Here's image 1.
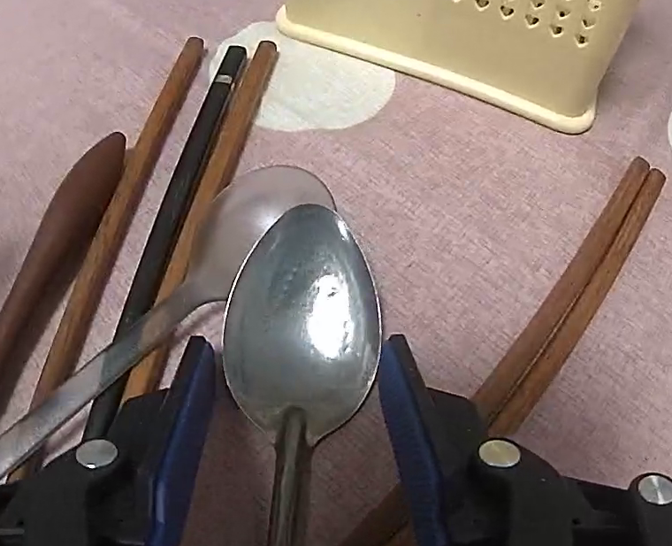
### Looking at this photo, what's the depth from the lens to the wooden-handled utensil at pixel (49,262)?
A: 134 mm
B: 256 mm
A

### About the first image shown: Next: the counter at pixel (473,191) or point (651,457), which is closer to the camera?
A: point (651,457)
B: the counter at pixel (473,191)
A

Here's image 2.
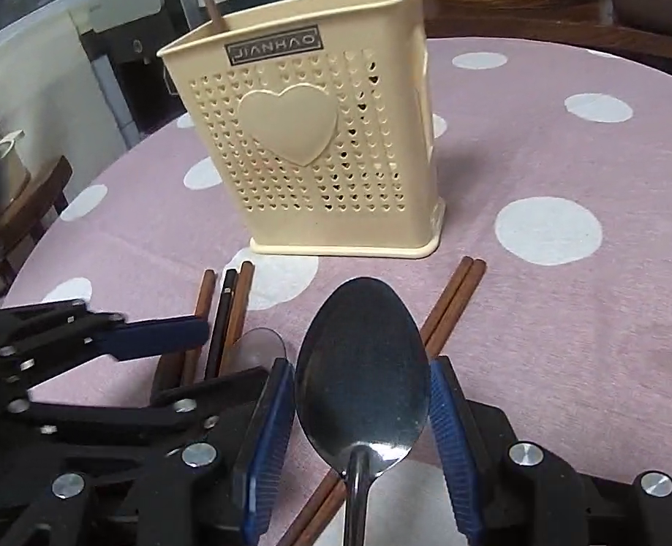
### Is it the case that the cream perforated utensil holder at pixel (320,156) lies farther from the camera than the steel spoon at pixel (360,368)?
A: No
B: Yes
B

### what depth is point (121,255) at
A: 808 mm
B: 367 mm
B

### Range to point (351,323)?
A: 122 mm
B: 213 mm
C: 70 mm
A

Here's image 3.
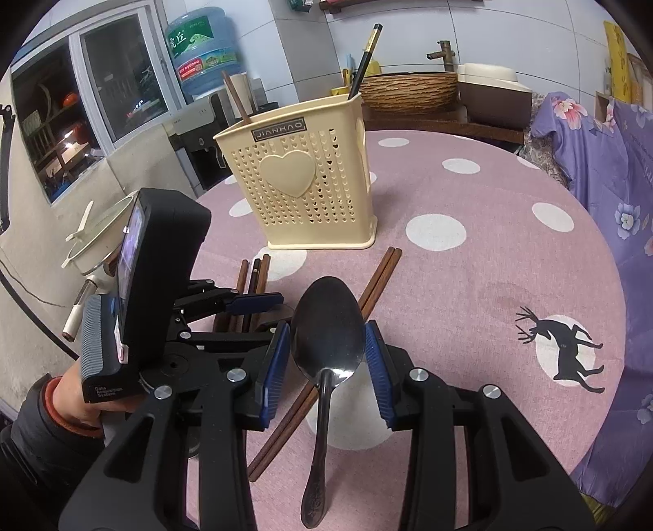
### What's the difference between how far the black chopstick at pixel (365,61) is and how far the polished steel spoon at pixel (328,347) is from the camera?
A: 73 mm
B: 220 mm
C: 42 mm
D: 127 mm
A

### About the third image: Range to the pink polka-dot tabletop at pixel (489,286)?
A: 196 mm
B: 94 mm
A

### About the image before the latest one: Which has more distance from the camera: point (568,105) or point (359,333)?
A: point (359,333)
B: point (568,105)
B

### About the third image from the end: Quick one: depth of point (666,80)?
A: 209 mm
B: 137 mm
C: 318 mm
A

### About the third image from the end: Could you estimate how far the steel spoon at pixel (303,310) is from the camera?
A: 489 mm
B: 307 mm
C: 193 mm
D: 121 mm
D

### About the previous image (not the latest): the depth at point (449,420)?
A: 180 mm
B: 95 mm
B

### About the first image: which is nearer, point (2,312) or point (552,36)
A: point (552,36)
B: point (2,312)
B

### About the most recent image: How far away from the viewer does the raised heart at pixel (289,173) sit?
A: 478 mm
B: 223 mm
B

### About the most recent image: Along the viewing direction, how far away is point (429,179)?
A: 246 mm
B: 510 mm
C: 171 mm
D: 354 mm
D

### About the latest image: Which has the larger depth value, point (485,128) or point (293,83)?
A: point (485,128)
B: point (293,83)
B

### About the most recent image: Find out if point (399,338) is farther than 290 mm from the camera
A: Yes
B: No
B

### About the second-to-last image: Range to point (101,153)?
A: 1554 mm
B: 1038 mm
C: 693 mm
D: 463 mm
B

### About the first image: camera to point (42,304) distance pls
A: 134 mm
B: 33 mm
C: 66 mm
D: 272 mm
A

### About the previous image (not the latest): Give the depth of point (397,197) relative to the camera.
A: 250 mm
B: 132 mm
A

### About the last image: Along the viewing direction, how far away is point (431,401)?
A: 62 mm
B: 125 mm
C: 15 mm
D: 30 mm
A

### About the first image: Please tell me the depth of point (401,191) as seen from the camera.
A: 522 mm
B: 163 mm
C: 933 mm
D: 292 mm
B

